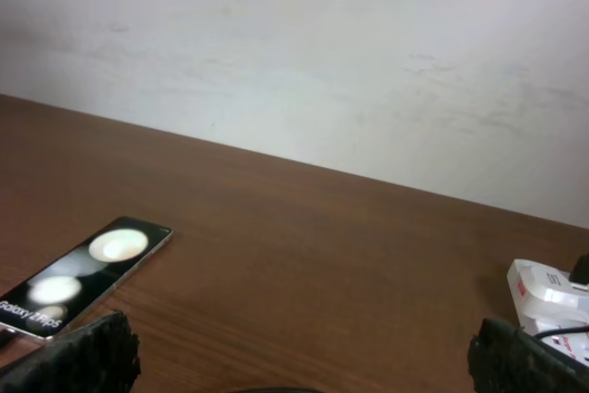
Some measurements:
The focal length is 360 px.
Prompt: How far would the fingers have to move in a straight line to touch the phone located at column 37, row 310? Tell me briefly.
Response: roughly 30.2 centimetres

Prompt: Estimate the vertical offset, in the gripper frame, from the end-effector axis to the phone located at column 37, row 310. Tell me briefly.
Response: Move 13.3 centimetres down.

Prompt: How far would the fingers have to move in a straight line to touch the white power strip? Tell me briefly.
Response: roughly 31.6 centimetres

